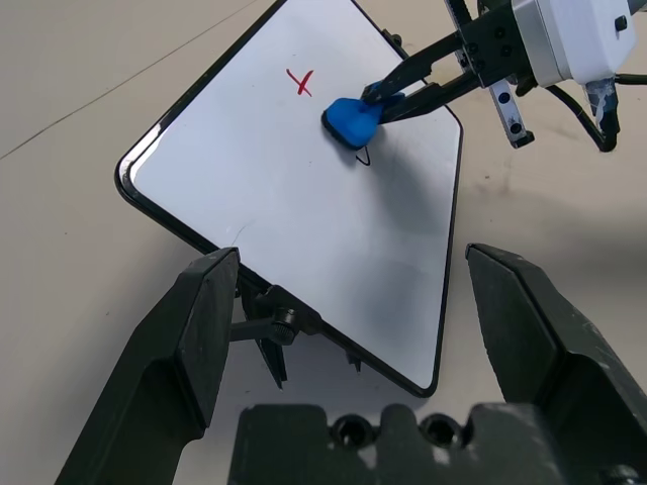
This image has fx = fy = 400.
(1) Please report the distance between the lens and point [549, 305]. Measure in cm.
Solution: Roughly 8.1 cm from the viewpoint.
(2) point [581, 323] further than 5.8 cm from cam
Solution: yes
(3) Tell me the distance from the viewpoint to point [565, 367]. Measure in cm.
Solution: Point [565, 367] sits about 7.1 cm away.
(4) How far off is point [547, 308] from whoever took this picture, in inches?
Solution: Point [547, 308] sits about 3.2 in away.
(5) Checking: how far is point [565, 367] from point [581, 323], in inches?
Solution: Roughly 0.4 in.
